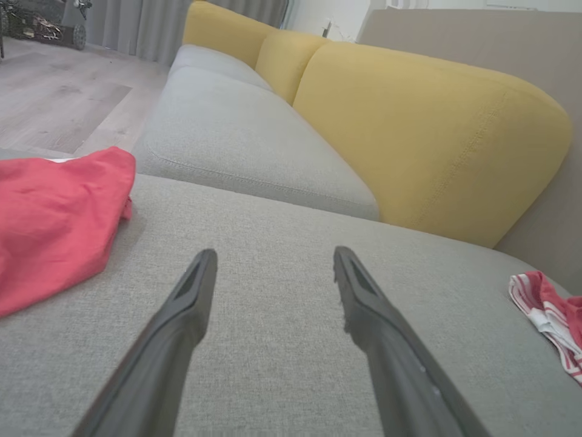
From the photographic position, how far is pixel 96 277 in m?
0.206

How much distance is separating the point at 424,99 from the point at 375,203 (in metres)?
0.272

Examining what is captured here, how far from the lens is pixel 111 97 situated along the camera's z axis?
67.33 inches

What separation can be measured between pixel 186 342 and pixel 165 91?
1.008m

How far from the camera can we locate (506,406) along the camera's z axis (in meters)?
0.244

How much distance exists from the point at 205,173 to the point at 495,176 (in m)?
0.598

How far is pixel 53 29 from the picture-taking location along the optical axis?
2.297 metres

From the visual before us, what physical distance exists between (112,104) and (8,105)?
506 millimetres

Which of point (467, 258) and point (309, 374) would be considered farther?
point (467, 258)

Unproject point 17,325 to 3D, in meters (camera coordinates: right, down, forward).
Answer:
(-0.162, 0.063, 0.159)

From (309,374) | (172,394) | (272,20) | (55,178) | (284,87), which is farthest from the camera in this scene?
(272,20)

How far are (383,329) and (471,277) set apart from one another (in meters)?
0.431

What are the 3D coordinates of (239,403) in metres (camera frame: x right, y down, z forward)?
(-0.031, 0.111, 0.171)

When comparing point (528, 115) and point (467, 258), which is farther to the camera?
point (528, 115)

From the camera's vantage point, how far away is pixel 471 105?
62.6 cm

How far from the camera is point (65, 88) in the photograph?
1.589 meters

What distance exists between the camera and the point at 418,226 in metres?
0.703

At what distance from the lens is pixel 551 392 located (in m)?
0.280

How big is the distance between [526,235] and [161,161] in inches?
34.33

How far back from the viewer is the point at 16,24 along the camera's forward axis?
2.133m

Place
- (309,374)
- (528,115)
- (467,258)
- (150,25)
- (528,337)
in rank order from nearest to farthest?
(309,374)
(528,337)
(467,258)
(528,115)
(150,25)

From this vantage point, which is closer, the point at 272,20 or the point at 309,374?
the point at 309,374

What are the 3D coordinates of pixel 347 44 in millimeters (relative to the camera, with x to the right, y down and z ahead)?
(234, -726, 1275)
